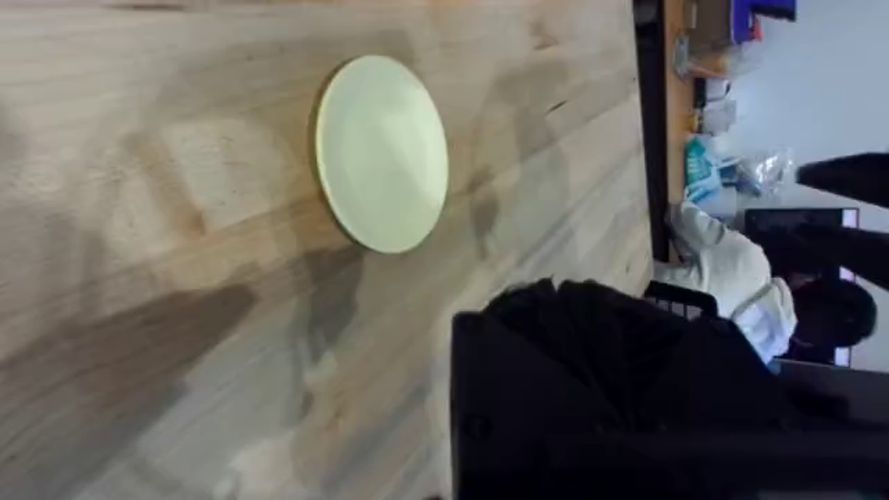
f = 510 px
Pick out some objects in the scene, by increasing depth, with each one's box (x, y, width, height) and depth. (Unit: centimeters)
pale yellow plate: [315, 56, 134, 197]; 29.8 cm
teal plastic package: [685, 136, 37, 67]; 192.4 cm
clear plastic bag: [725, 40, 42, 39]; 194.9 cm
clear plastic bag: [738, 150, 55, 47]; 201.8 cm

